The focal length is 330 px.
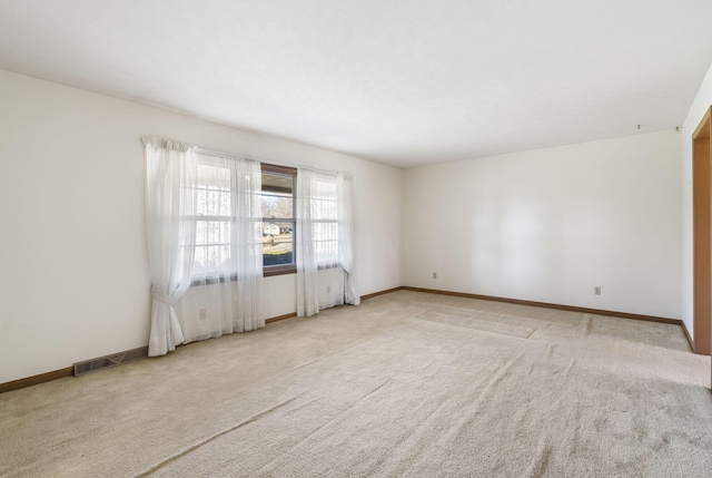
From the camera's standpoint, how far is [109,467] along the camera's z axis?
5.85 feet

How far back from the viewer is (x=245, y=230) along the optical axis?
416 cm

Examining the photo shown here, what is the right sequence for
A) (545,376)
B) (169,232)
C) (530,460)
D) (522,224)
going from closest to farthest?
1. (530,460)
2. (545,376)
3. (169,232)
4. (522,224)

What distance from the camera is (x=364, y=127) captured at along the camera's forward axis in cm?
419

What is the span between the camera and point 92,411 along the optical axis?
2350mm

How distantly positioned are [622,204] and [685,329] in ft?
5.69

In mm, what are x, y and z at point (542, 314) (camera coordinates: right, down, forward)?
(2762, 1121, 4875)

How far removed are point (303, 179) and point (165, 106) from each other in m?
1.96

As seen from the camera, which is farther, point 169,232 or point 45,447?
point 169,232

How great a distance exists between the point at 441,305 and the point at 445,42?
4.15 metres

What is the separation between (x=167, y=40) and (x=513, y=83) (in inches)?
109

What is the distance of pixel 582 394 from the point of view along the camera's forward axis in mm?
2510

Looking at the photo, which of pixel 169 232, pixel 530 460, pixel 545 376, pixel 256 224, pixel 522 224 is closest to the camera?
pixel 530 460

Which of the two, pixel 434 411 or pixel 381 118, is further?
pixel 381 118

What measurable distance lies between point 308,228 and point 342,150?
1506 mm

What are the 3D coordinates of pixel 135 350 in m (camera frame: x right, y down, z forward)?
(-2.23, 1.12, 3.31)

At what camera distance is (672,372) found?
2889 mm

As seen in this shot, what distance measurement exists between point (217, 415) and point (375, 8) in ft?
9.22

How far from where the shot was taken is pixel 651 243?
14.7ft

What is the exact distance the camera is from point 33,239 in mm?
2783

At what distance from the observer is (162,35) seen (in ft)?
7.17

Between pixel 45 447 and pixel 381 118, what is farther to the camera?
pixel 381 118

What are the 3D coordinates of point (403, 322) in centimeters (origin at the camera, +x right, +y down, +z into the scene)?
(66, 116, 456)
